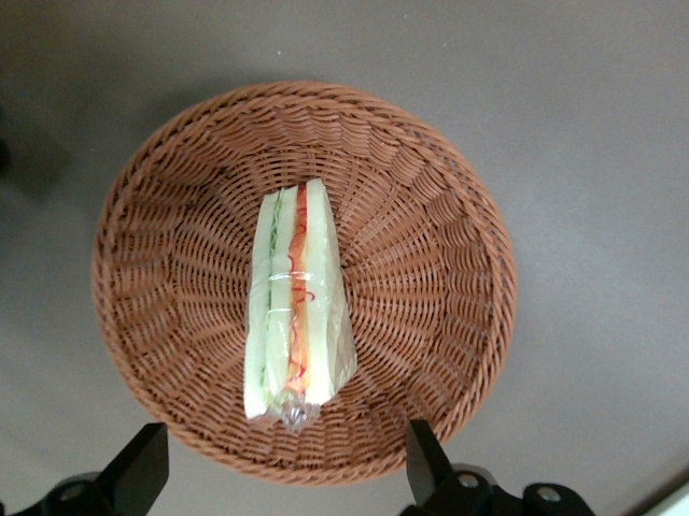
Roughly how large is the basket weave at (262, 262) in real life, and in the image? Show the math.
Real size ~ 28.6 cm
Edges: (112, 187), (494, 378)
Size in the image = sqrt((494 - 112)**2 + (378 - 187)**2) = 427 px
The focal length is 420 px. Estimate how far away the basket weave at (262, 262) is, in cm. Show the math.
Depth = focal length * real size / size in the image = 420 * 28.6 / 427 = 28.1 cm
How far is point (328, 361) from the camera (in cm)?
23.1
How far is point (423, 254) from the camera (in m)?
0.313
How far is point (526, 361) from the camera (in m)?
0.345
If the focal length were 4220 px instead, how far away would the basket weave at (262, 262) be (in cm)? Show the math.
Depth = focal length * real size / size in the image = 4220 * 28.6 / 427 = 282.7 cm
